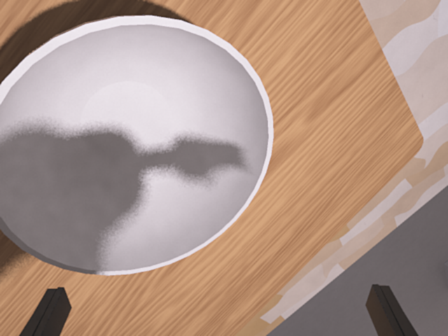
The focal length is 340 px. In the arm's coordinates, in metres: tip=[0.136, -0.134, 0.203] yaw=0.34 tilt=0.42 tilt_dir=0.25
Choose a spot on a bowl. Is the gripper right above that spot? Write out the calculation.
Bowl: at (129, 144)
Where the gripper would land: (135, 132)
Gap right in the picture ≈ -0.005 m
Gap up in the picture ≈ -0.008 m
Picture right, in the arm's axes = (cos(yaw), sin(yaw)) = (cos(0.34), sin(0.34)) = (0.943, 0.333)
Picture up, in the arm's axes = (-sin(yaw), cos(yaw)) = (-0.333, 0.943)
Move = gap right × picture right + gap up × picture up = -0.005 × (0.943, 0.333) + (-0.008) × (-0.333, 0.943) = (-0.002, -0.009) m
Goal = tip + move = (0.136, -0.134) + (-0.002, -0.009) = (0.134, -0.143) m
Distance to move = √((-0.002)² + (-0.009)²) = 0.009 m
Lined up (within 0.02 m)? 0.009 < 0.02, so yes
